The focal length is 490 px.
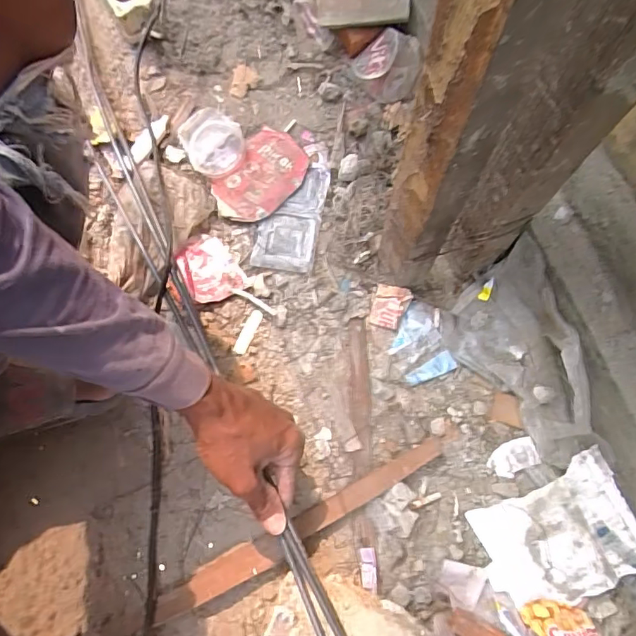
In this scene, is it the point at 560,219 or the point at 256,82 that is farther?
the point at 256,82

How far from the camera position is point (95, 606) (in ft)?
1.59

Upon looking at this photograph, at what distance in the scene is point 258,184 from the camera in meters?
0.66

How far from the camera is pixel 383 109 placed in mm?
690

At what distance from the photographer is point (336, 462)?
564 millimetres

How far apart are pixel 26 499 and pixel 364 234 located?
477 millimetres

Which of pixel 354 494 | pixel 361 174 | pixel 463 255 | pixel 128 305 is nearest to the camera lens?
pixel 128 305

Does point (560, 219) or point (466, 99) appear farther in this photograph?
point (560, 219)

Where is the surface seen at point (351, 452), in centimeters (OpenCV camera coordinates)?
(3.8, 15.6, 57.0)

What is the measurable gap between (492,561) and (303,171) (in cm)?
52.1

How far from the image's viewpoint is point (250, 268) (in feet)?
2.07

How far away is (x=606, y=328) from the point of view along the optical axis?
51.9 centimetres

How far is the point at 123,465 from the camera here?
556mm

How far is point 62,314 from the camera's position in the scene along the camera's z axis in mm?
315

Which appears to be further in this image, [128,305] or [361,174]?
[361,174]

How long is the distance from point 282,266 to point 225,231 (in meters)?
0.09

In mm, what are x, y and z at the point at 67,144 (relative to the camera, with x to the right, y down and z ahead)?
(-191, -132, 377)

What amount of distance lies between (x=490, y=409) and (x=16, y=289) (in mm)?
510

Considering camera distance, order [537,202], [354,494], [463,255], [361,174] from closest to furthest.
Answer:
[537,202] < [354,494] < [463,255] < [361,174]

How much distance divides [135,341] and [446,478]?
0.39 meters

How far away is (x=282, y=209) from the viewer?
649 millimetres

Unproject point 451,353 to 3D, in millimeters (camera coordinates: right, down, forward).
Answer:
(164, 43, 605)

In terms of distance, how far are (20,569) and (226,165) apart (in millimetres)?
507
